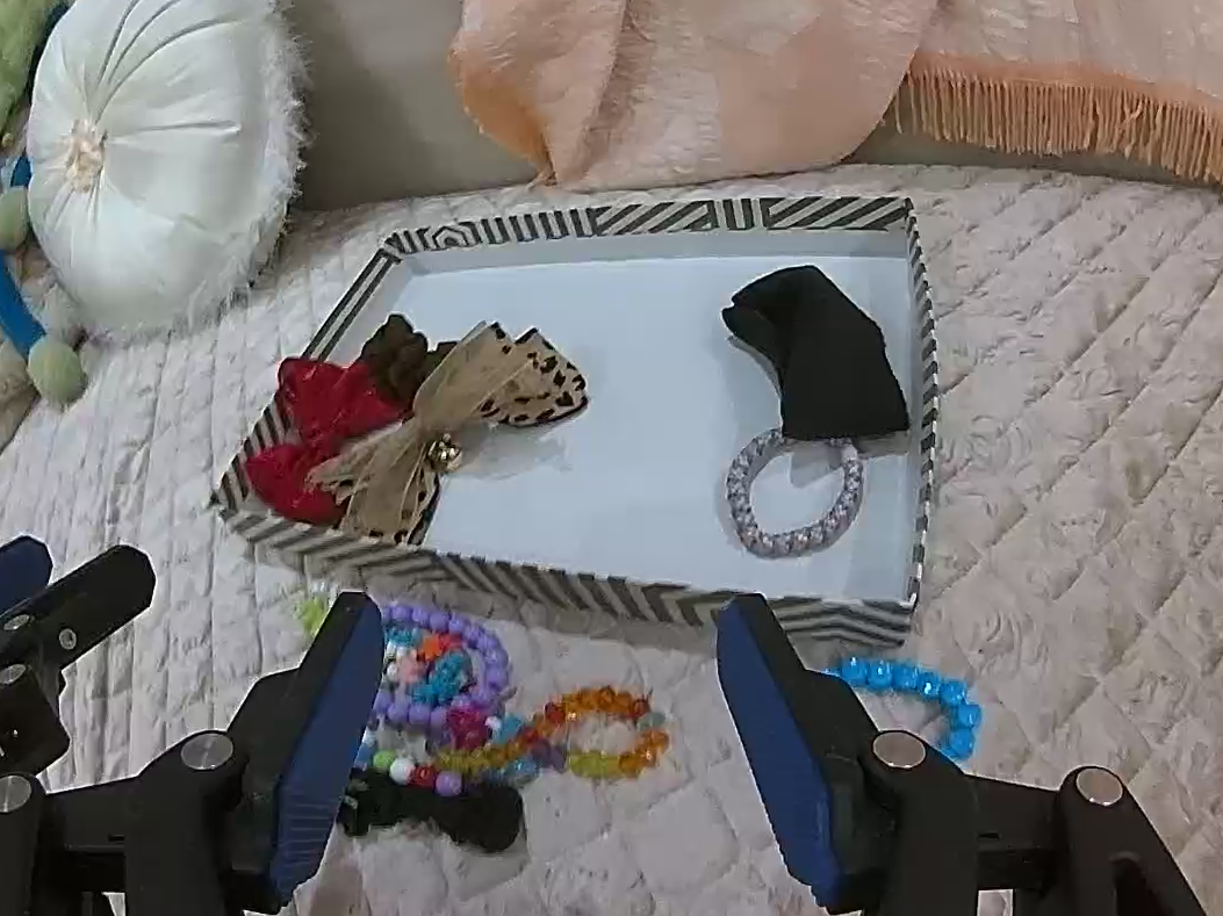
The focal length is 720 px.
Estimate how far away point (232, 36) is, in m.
0.472
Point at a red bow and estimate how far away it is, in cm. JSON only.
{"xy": [330, 403], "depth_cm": 38.1}
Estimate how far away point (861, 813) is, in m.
0.068
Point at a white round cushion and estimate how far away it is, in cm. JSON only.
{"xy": [162, 105], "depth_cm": 47.9}
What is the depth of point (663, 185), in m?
0.465
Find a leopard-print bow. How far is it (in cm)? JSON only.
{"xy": [517, 382], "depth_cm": 32.3}
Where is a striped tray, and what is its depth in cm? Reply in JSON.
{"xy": [601, 507], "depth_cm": 30.3}
